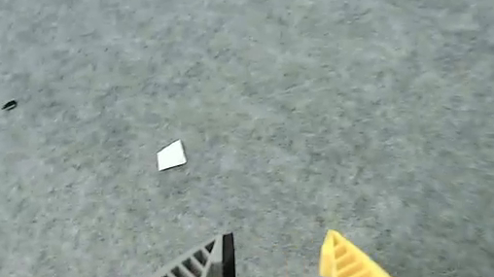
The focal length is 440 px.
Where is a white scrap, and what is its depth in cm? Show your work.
Position in the image: (171, 155)
Edges: (157, 159), (184, 151)
Apparent span = sqrt((184 - 157)**2 + (159 - 151)**2) = 28 px
True span ~ 1.4 cm
Depth = focal length * true span / apparent span = 440 * 1.4 / 28 = 22.0 cm
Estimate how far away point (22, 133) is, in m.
0.243
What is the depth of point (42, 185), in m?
0.233
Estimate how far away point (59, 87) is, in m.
0.245
